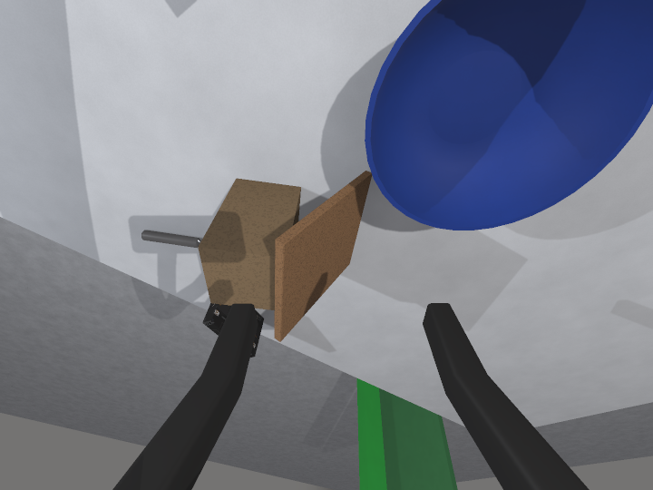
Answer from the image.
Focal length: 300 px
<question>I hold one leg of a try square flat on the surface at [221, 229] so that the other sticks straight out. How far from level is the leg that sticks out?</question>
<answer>0°</answer>
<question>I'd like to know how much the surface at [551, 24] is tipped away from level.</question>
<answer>42°</answer>
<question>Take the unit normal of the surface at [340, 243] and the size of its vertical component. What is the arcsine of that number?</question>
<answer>30°</answer>
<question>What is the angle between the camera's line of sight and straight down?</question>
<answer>42°</answer>
